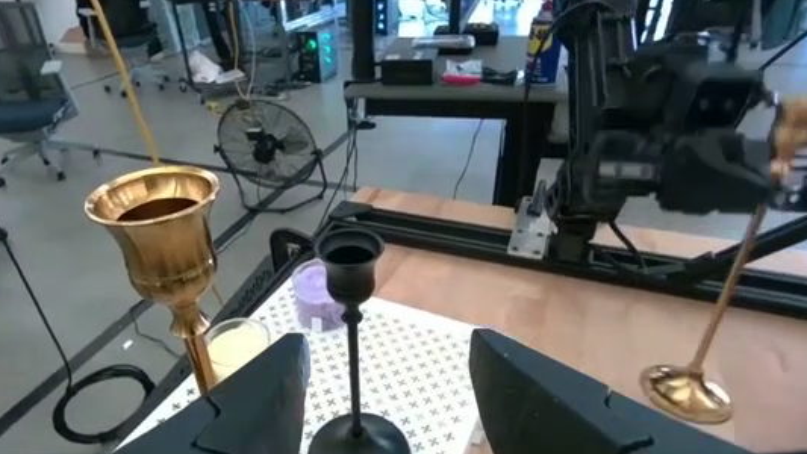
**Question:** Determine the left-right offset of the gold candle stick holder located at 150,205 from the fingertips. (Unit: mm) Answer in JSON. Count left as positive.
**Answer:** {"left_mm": 58}

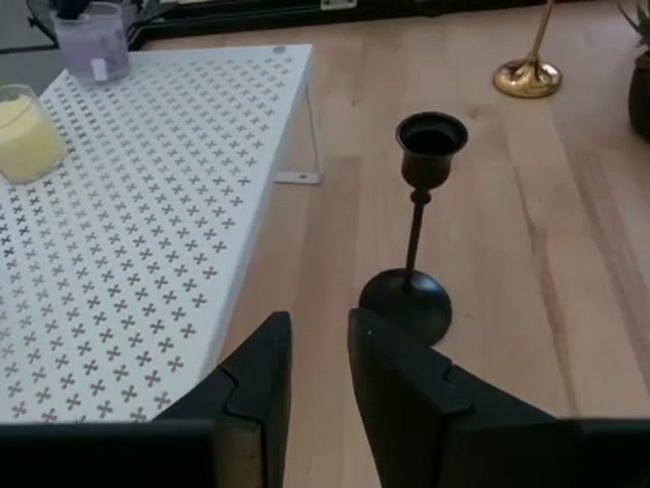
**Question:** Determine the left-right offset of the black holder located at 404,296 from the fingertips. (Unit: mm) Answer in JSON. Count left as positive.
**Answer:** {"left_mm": -87}

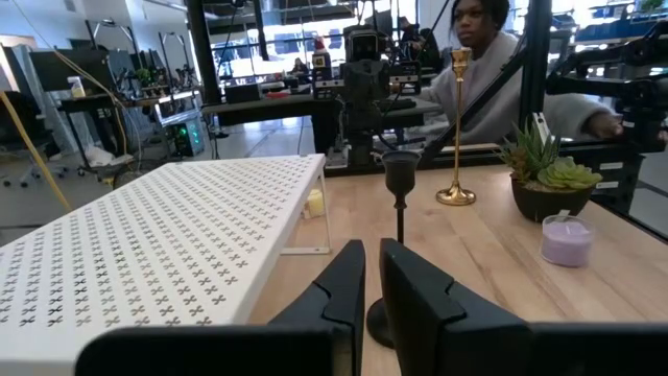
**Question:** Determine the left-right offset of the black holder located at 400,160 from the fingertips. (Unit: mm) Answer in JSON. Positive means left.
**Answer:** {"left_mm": -39}

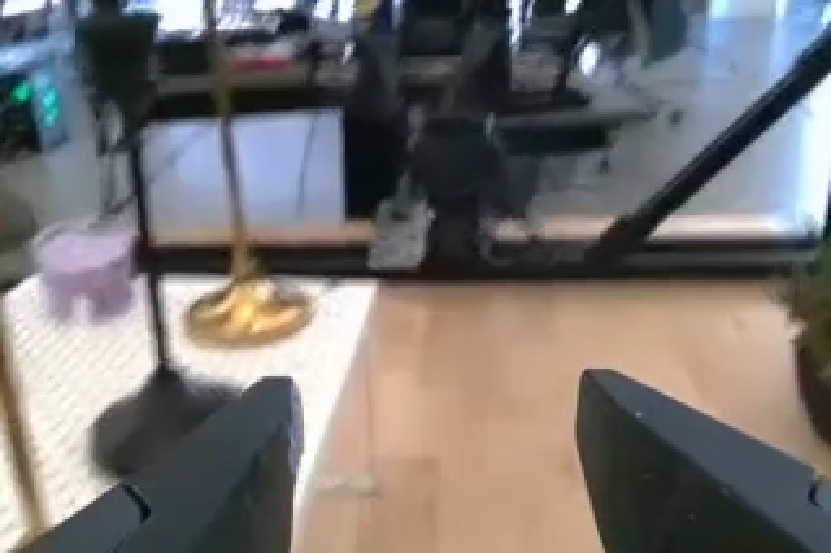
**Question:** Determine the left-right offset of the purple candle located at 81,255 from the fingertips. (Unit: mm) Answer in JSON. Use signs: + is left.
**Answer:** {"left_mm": 157}

